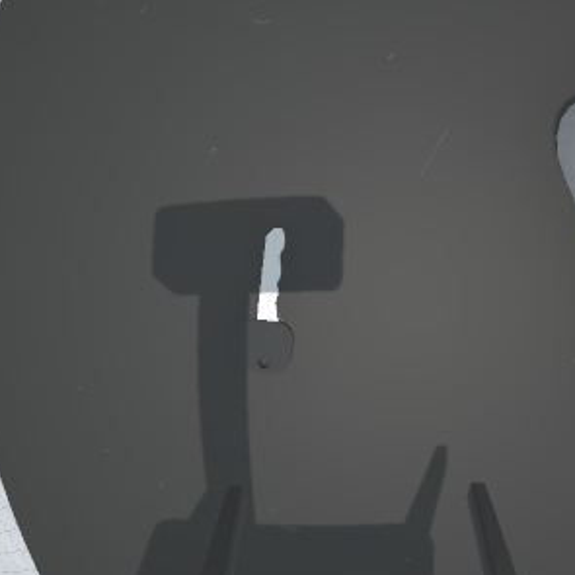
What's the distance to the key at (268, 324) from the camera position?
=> 0.139m
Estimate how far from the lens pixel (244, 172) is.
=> 0.143m
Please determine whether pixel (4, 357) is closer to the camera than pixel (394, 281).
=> No
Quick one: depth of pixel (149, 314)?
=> 0.148m
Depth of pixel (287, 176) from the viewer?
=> 0.141m
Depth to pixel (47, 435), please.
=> 0.157m
